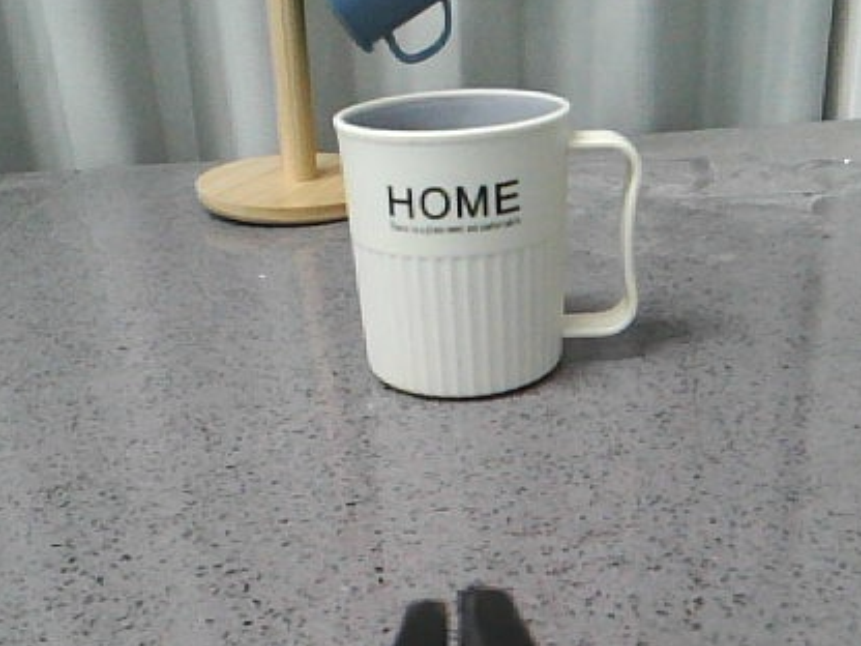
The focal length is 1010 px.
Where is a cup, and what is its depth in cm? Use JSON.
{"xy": [458, 243], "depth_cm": 32.8}
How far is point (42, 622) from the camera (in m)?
0.257
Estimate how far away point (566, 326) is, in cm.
38.3
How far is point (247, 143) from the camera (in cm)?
75.2
